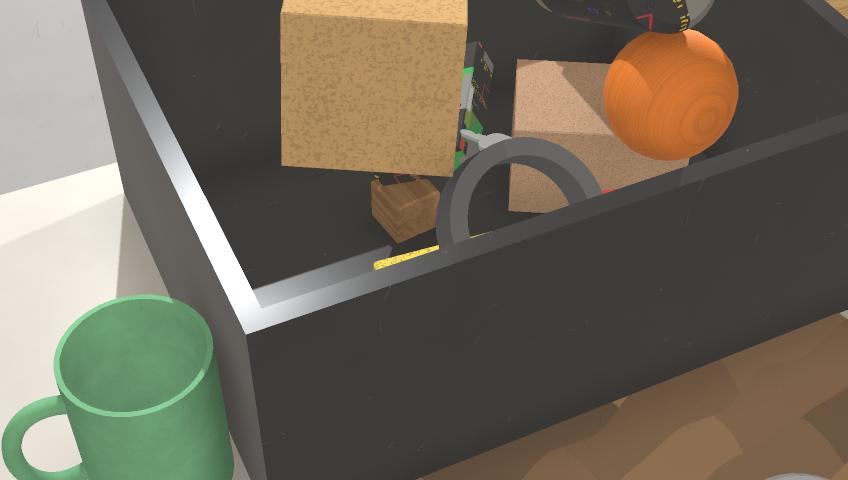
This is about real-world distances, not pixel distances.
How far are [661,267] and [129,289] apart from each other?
0.346 metres

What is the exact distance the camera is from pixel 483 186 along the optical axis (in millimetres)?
873

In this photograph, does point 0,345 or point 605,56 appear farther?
point 605,56

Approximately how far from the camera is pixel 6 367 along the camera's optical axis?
0.761 m

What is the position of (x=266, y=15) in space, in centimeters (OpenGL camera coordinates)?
(-10.2, 14.5, -80.8)

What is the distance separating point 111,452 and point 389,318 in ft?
0.527

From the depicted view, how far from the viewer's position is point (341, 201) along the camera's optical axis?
0.861 metres

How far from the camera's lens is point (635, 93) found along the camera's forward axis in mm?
735

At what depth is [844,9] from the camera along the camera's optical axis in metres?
2.106

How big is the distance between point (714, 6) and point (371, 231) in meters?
0.273

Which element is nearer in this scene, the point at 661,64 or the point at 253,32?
the point at 661,64

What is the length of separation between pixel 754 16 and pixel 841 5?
1.434m

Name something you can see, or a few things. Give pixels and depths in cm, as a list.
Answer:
- box (372, 84): 66.6 cm
- mug (131, 376): 70.1 cm

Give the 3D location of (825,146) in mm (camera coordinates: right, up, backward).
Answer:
(213, 50, -663)

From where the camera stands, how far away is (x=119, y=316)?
0.666 meters

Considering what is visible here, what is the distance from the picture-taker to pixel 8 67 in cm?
97.6

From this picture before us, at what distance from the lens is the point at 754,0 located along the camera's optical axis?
78.8 centimetres

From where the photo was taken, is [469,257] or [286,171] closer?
[469,257]
